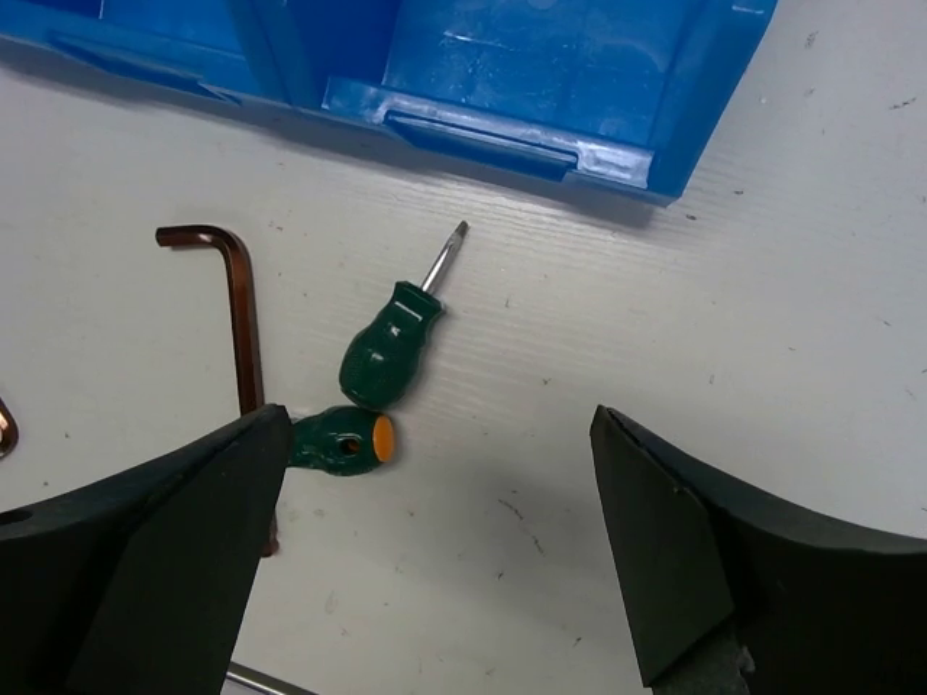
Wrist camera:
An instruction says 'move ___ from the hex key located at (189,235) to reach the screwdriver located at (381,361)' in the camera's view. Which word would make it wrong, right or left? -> left
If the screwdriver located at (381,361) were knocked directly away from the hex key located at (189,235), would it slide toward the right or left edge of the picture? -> right
